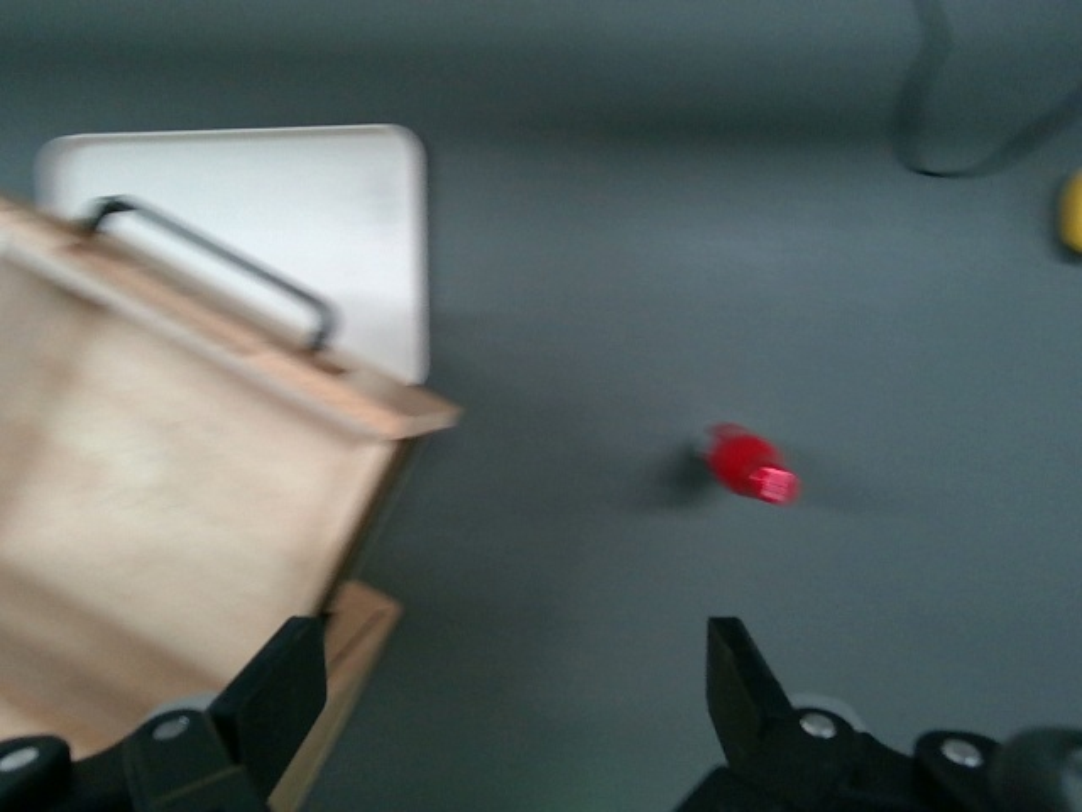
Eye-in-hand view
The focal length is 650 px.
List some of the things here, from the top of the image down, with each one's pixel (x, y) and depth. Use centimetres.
white tray: [338, 212]; 64.4 cm
red bottle: [744, 462]; 50.1 cm
wooden drawer box: [180, 481]; 43.7 cm
wooden drawer box: [360, 621]; 62.8 cm

